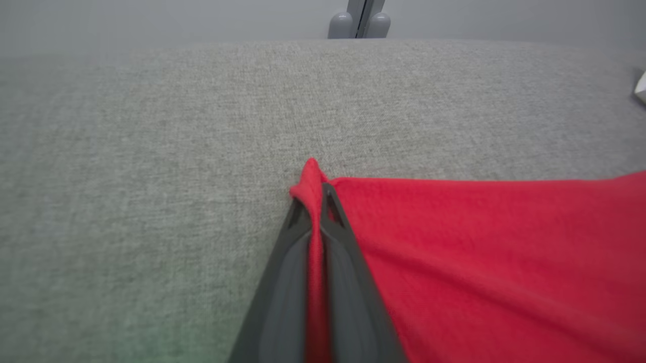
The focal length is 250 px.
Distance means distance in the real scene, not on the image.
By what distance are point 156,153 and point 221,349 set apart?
8.2 cm

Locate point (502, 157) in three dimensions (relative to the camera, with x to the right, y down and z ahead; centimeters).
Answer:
(9.0, -0.9, 12.2)

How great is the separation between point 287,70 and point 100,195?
0.11 m

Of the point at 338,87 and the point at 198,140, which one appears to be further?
the point at 338,87

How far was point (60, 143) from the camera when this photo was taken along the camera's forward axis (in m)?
0.11

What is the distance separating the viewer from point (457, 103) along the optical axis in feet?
0.47

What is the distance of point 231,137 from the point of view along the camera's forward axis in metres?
0.11

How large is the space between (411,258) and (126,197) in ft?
0.37

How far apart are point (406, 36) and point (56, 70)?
1.624ft

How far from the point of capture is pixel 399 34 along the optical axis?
0.46 metres

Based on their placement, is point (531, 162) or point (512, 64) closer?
point (531, 162)

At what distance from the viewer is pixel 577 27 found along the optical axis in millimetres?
475

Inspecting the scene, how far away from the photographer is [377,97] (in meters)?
0.14

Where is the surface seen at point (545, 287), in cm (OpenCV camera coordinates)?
(9.4, 4.7, 10.0)

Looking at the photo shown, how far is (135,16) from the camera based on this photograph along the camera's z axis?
0.36 metres

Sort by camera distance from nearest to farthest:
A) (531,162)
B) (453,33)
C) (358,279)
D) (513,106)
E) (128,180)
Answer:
(358,279) < (128,180) < (531,162) < (513,106) < (453,33)

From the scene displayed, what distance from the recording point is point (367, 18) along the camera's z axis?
42.3 centimetres

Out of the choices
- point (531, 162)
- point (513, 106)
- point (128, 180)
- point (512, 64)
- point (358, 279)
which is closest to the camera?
point (358, 279)

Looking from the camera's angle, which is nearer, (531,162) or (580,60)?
(531,162)

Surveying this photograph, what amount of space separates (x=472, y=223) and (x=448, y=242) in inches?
0.57

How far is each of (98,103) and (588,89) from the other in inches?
12.15

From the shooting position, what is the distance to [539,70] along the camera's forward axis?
0.18 m

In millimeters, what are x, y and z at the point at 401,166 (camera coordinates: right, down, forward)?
(37, -4, 114)
